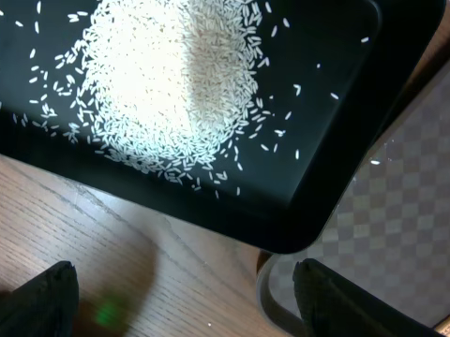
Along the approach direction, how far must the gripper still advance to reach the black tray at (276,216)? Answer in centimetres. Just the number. 12.7
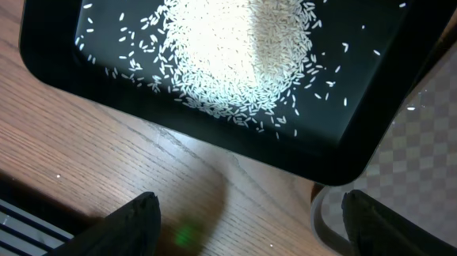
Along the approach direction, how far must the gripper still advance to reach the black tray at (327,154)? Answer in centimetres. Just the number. 12.7
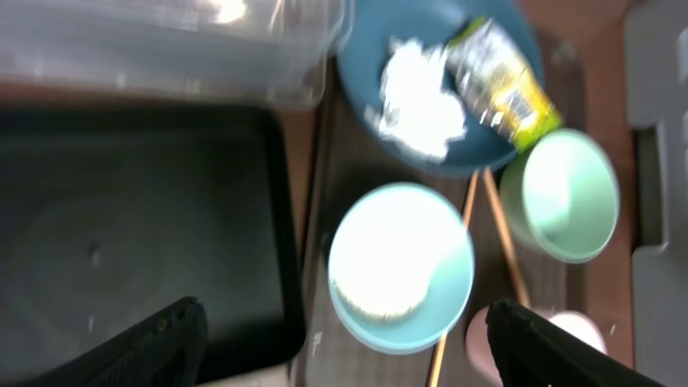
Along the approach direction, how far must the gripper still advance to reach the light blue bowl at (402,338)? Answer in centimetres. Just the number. 12.2
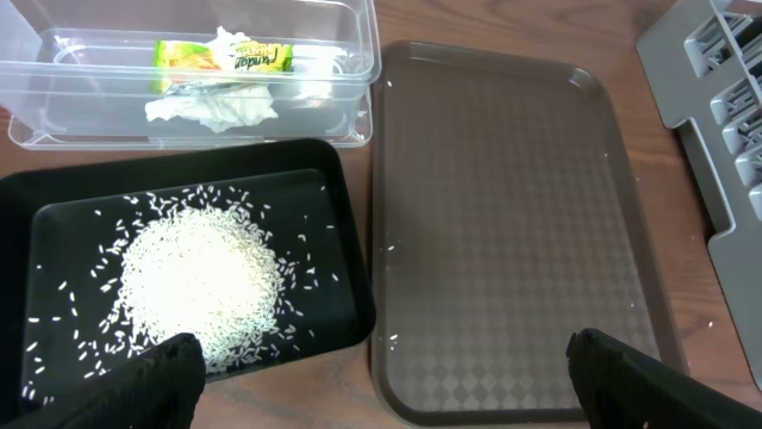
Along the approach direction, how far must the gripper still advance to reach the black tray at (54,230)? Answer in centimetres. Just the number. 21.0
